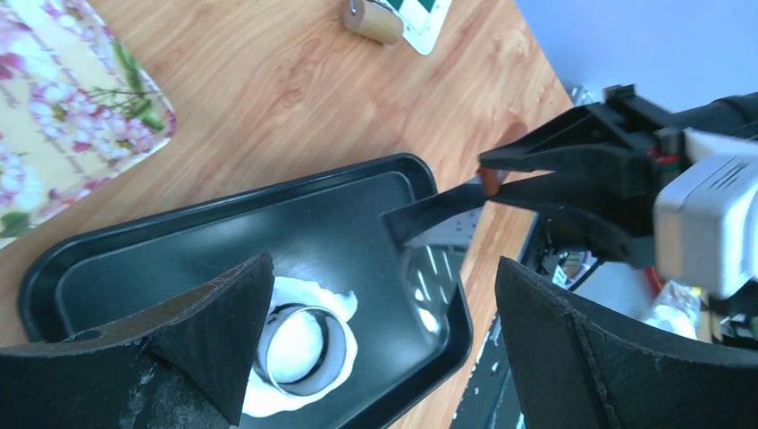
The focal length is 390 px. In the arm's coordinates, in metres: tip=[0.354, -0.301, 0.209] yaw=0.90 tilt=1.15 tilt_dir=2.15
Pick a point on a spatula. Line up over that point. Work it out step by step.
Spatula: at (429, 223)
Going straight down, the gripper lands at: (239, 269)
Error right in the image ≈ 0.085 m
Error up in the image ≈ 0.031 m
Image right, in the arm's axes = (cos(yaw), sin(yaw)) = (cos(0.90), sin(0.90)) = (0.622, 0.783)
Image up, in the arm's axes = (-sin(yaw), cos(yaw)) = (-0.783, 0.622)
Move = error right × image right + error up × image up = 0.085 × (0.622, 0.783) + 0.031 × (-0.783, 0.622) = (0.029, 0.086) m
Goal = tip + move = (0.354, -0.301) + (0.029, 0.086) = (0.383, -0.215) m
Length of the move = √(0.029² + 0.086²) = 0.091 m
Lined up already (within 0.02 m)? 0.091 ≥ 0.02, so no
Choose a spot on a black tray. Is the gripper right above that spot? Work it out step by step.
Black tray: at (179, 250)
Going straight down, the gripper lands at: (239, 269)
Error right in the image ≈ -0.045 m
Error up in the image ≈ 0.013 m
Image right, in the arm's axes = (cos(yaw), sin(yaw)) = (cos(0.90), sin(0.90)) = (0.622, 0.783)
Image up, in the arm's axes = (-sin(yaw), cos(yaw)) = (-0.783, 0.622)
Move = error right × image right + error up × image up = -0.045 × (0.622, 0.783) + 0.013 × (-0.783, 0.622) = (-0.038, -0.027) m
Goal = tip + move = (0.354, -0.301) + (-0.038, -0.027) = (0.316, -0.328) m
Length of the move = √((-0.038)² + (-0.027)²) = 0.047 m
Lined up (within 0.02 m)? 0.047 ≥ 0.02, so no
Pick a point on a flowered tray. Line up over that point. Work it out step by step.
Flowered tray: at (63, 107)
Going straight down, the gripper lands at: (239, 269)
Error right in the image ≈ -0.120 m
Error up in the image ≈ 0.100 m
Image right, in the arm's axes = (cos(yaw), sin(yaw)) = (cos(0.90), sin(0.90)) = (0.622, 0.783)
Image up, in the arm's axes = (-sin(yaw), cos(yaw)) = (-0.783, 0.622)
Move = error right × image right + error up × image up = -0.120 × (0.622, 0.783) + 0.100 × (-0.783, 0.622) = (-0.153, -0.032) m
Goal = tip + move = (0.354, -0.301) + (-0.153, -0.032) = (0.201, -0.333) m
Length of the move = √((-0.153)² + (-0.032)²) = 0.156 m
Lined up already (within 0.02 m)? 0.156 ≥ 0.02, so no
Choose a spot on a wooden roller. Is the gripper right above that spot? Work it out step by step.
Wooden roller: at (374, 21)
Going straight down, the gripper lands at: (239, 269)
Error right in the image ≈ 0.099 m
Error up in the image ≈ 0.240 m
Image right, in the arm's axes = (cos(yaw), sin(yaw)) = (cos(0.90), sin(0.90)) = (0.622, 0.783)
Image up, in the arm's axes = (-sin(yaw), cos(yaw)) = (-0.783, 0.622)
Move = error right × image right + error up × image up = 0.099 × (0.622, 0.783) + 0.240 × (-0.783, 0.622) = (-0.126, 0.227) m
Goal = tip + move = (0.354, -0.301) + (-0.126, 0.227) = (0.228, -0.074) m
Length of the move = √((-0.126)² + 0.227²) = 0.260 m
Lined up (within 0.02 m)? 0.260 ≥ 0.02, so no
